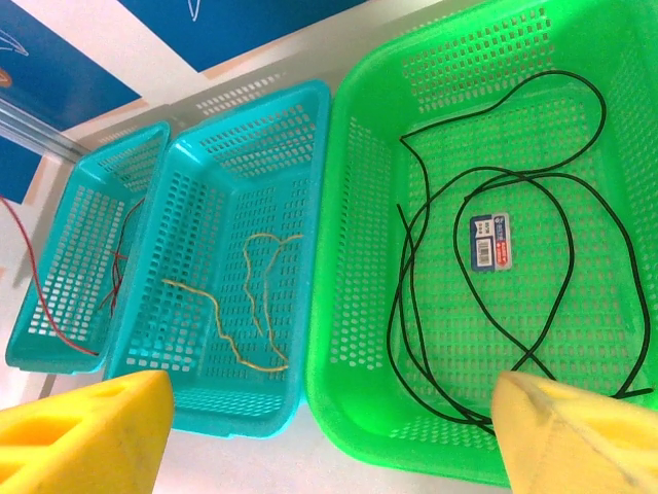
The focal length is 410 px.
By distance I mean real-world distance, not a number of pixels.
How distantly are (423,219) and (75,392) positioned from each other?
1.221 ft

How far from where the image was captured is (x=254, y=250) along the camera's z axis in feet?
1.730

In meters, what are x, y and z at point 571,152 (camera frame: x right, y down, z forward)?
(0.218, -0.084, 0.357)

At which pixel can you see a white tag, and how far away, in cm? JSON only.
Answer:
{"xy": [490, 242], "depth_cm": 36.7}

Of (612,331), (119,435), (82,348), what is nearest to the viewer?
(119,435)

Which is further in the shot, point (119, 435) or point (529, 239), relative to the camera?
point (529, 239)

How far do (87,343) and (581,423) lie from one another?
73.4 centimetres

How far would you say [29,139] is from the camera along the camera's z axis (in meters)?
0.708

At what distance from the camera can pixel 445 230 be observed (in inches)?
15.68

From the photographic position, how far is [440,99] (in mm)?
431

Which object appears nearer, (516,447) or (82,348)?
(516,447)

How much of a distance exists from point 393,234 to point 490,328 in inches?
5.31

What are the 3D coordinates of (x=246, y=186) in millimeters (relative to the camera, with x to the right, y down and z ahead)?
(-116, -86, 580)

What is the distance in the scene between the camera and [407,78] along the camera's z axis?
0.416m

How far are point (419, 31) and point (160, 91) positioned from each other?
37.9 centimetres

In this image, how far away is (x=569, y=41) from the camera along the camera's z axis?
0.350 metres

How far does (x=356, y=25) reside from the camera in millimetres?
420

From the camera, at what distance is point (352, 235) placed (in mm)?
378
